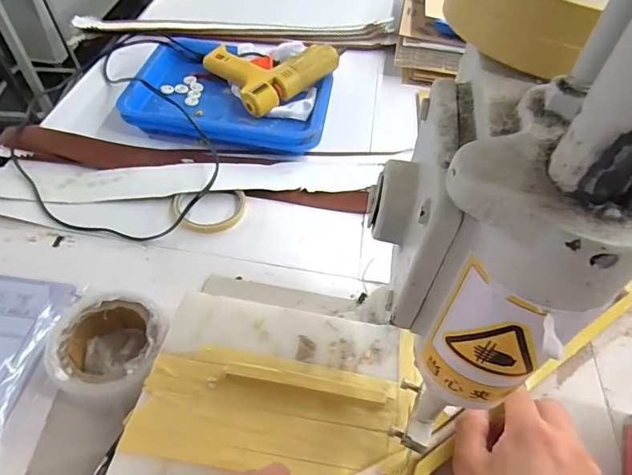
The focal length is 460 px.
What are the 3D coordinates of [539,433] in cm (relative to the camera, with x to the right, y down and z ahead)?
(14.5, 12.7, 29.6)

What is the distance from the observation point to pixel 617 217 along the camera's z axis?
0.140 meters

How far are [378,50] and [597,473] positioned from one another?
0.723 metres

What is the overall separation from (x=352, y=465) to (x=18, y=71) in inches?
65.45

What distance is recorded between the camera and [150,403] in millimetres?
356

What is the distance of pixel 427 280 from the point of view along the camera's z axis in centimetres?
20.3

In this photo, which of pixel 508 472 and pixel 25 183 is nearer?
pixel 508 472

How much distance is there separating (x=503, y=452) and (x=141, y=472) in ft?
0.824

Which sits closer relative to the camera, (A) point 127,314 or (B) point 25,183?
(A) point 127,314

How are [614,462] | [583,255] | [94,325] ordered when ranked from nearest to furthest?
[583,255], [614,462], [94,325]

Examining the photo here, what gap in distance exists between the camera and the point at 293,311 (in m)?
0.421

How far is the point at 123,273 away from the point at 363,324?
0.278 m

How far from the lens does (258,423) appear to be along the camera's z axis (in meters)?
0.354

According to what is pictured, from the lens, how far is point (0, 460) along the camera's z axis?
37.8cm

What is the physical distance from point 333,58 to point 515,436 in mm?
560

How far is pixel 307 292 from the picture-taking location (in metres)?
0.506

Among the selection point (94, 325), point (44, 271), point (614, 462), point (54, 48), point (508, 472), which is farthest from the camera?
point (54, 48)

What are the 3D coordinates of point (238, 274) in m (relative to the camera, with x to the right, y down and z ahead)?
(-0.087, 0.042, 0.513)

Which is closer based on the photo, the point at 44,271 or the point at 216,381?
the point at 216,381

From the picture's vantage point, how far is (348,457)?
13.56 inches

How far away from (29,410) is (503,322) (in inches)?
16.32

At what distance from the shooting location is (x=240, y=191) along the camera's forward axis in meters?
0.575

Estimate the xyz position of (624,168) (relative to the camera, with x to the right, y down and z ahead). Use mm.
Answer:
(88, -20, 130)
